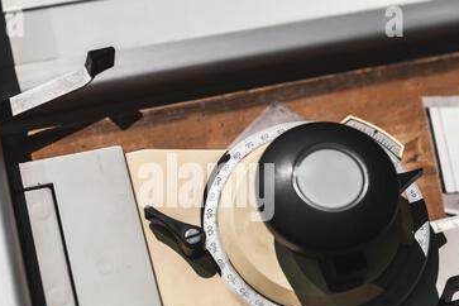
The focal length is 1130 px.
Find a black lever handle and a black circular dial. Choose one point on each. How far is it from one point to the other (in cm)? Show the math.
Black lever handle: pixel (178, 232), depth ≈ 46.5 cm
Black circular dial: pixel (329, 189), depth ≈ 43.5 cm
Offset in the image plane ≈ 6.1 cm
Depth offset = 46.5 − 43.5 = 3.0 cm
Total distance = √(offset in the image plane² + depth offset²) = √(6.1² + 3.0²) = 6.8 cm
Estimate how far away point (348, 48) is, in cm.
52.7
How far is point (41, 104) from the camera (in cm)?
49.5
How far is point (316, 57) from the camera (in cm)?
52.6
